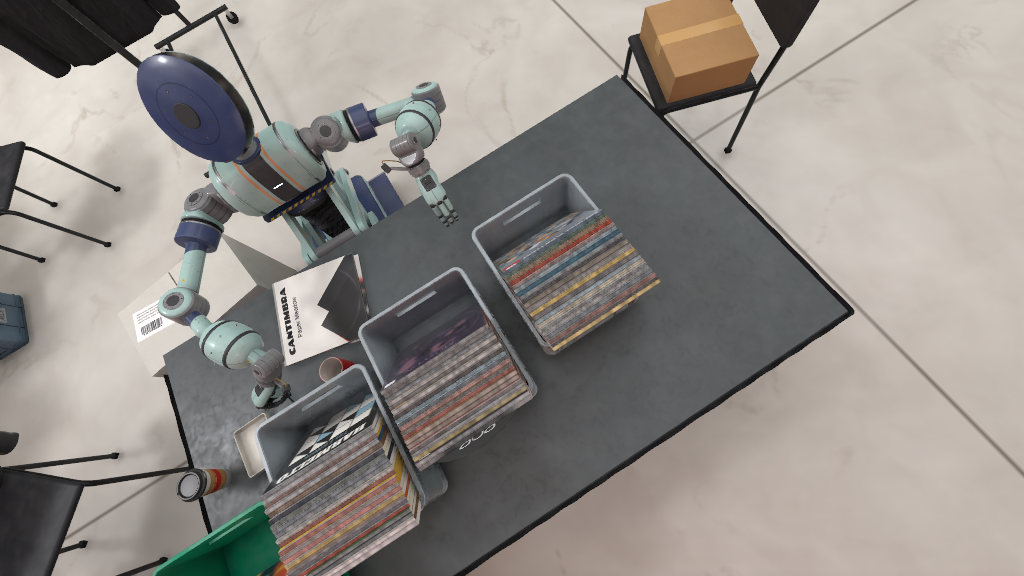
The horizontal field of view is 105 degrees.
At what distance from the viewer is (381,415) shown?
1038 mm

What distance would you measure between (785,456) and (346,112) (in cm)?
203.4

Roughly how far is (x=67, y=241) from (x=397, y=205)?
215.1 cm

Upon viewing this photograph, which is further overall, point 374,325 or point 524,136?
point 524,136

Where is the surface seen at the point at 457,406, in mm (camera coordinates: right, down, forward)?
(-132, 287, 951)

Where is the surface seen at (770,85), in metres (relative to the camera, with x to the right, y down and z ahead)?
(1.330, -1.042, 2.021)

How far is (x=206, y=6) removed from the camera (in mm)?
2833

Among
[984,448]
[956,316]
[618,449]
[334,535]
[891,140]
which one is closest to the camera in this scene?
[334,535]

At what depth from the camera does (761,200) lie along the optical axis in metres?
1.850

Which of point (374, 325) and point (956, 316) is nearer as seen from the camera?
point (374, 325)

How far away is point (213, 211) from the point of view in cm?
124.7

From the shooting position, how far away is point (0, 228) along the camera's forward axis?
2474mm

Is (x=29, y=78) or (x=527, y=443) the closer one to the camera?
(x=527, y=443)

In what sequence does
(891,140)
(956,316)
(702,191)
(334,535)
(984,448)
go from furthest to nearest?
(891,140)
(956,316)
(984,448)
(702,191)
(334,535)

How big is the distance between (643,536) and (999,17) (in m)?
3.034

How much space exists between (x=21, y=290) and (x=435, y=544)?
9.842ft

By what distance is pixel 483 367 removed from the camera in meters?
0.970

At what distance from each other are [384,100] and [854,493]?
2.921 meters

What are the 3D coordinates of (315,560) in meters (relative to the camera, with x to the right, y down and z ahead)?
(-0.449, 0.622, 0.896)

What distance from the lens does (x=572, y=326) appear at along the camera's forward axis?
3.176ft

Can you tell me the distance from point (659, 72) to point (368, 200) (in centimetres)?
139.4

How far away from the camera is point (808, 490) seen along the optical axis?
149.5cm

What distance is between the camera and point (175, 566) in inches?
41.05
